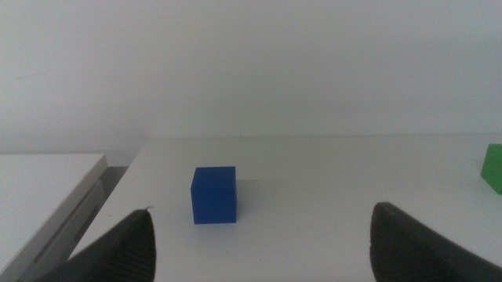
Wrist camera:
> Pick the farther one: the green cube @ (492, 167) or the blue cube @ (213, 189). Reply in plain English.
It's the green cube.
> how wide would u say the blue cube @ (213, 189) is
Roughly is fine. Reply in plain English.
Approximately 2 inches.
